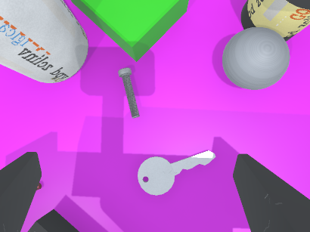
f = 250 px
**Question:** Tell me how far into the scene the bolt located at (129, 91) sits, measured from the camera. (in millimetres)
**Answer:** 171 mm

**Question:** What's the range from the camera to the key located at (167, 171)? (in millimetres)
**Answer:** 170 mm

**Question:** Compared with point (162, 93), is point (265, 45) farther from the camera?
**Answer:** nope

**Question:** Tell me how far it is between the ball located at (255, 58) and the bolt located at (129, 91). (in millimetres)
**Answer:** 83 mm

